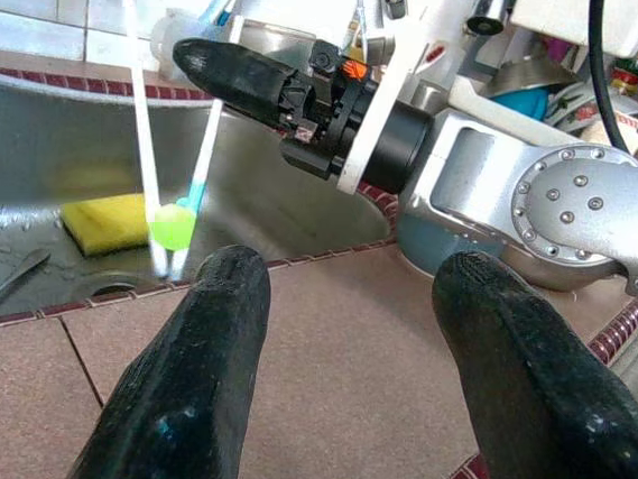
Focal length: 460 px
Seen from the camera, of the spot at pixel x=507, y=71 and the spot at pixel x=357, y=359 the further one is the spot at pixel x=507, y=71.
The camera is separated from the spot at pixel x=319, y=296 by 26 centimeters.
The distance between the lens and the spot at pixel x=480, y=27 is 63 centimeters.
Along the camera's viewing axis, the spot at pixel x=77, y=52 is 51 centimeters out.
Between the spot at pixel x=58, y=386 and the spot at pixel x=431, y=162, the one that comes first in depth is the spot at pixel x=58, y=386.
